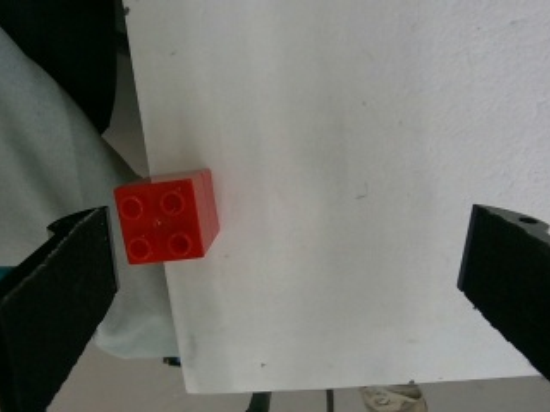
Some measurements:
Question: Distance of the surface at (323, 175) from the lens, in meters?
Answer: 0.178 meters.

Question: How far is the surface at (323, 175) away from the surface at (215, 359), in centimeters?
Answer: 11.0 centimeters.

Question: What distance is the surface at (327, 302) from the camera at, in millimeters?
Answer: 189 millimeters.

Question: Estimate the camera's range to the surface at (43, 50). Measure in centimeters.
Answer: 26.7 centimeters.

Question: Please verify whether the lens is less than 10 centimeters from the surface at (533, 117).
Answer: No.

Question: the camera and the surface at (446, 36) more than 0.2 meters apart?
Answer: No.

